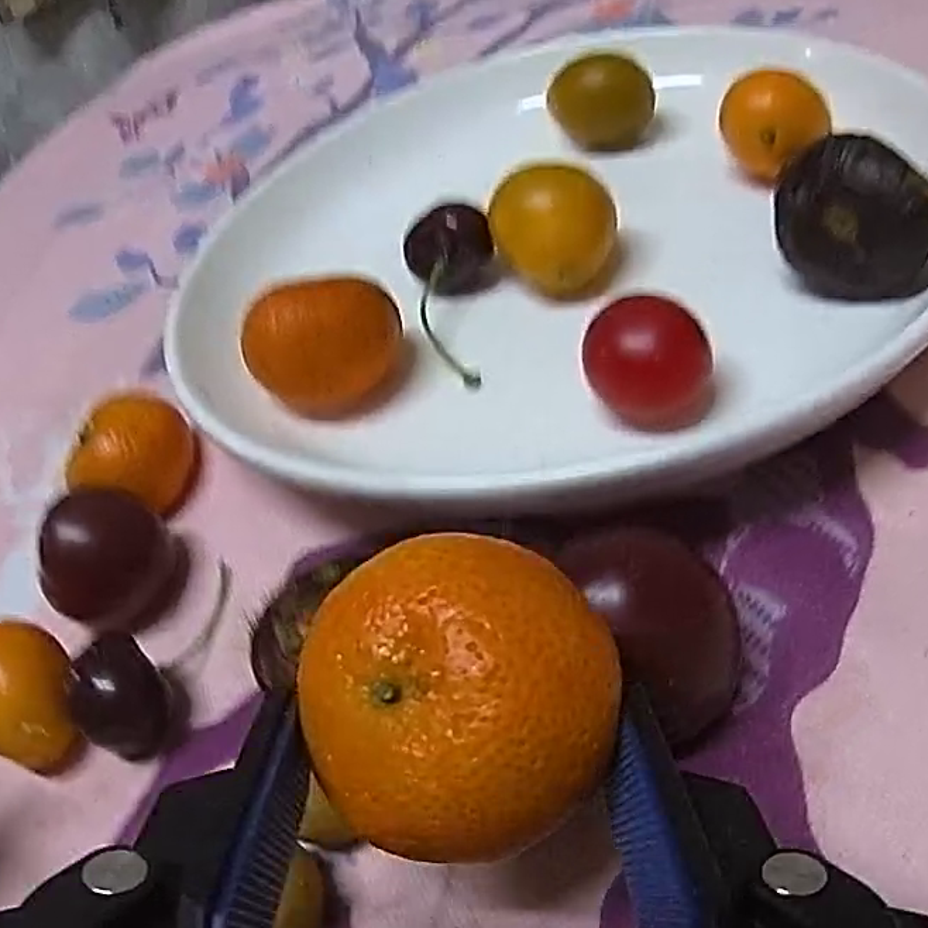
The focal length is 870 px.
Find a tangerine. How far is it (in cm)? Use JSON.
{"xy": [456, 672], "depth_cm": 9.9}
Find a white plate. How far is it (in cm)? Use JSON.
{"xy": [526, 442], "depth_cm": 21.3}
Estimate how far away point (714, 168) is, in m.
0.278
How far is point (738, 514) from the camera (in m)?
0.183
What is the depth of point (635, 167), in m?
0.295
